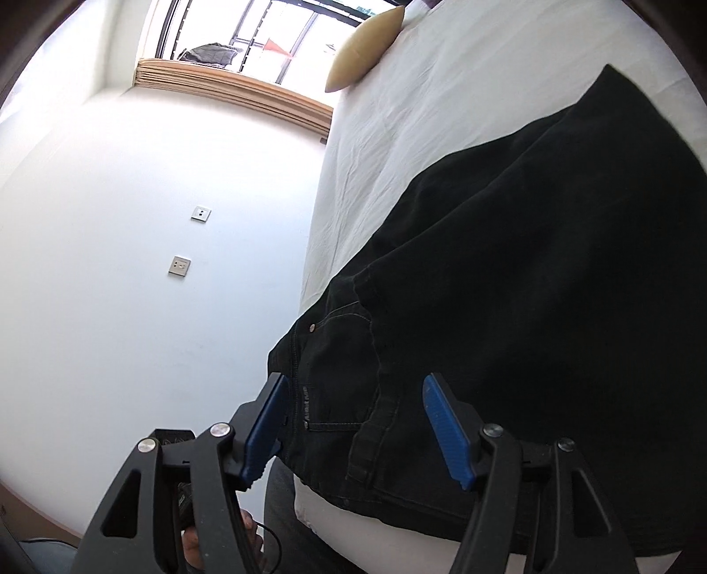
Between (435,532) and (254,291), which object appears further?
(254,291)

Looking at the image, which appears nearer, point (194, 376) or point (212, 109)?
point (194, 376)

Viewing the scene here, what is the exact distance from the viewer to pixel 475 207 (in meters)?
0.14

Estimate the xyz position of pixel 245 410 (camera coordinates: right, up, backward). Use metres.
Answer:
(-0.038, -0.037, -0.088)

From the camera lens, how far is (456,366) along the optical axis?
0.479ft

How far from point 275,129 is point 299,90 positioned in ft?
2.67

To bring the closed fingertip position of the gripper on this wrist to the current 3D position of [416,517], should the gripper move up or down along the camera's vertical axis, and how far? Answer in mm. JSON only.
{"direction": "down", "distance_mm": 97}

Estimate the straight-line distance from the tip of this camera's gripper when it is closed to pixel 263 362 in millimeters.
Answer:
1093

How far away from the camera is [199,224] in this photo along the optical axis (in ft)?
3.89

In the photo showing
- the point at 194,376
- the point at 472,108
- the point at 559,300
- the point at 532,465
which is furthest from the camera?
the point at 194,376

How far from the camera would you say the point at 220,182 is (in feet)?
4.46

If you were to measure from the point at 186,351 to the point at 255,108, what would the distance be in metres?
2.09

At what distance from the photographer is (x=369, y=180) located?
0.37m

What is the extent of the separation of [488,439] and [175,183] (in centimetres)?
170.8

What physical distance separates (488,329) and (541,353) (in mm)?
35

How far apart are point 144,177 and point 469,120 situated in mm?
1678

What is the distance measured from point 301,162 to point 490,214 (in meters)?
2.04

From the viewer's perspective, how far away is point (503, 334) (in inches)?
4.82

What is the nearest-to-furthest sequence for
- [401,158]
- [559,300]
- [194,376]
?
[559,300]
[401,158]
[194,376]

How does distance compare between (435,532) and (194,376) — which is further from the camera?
(194,376)

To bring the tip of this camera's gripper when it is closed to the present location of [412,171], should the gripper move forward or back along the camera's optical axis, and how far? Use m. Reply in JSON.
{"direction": "forward", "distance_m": 0.141}

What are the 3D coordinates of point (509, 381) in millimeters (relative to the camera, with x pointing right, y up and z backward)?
(78, -37, -114)

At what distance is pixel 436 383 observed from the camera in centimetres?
10.3

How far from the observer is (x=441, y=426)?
3.50 inches

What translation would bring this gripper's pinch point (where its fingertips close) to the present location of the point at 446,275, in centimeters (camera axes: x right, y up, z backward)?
(5.6, 5.6, -2.7)

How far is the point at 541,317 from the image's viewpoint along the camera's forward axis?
4.11 inches

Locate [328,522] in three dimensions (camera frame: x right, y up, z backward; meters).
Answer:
(-0.026, -0.238, -0.231)
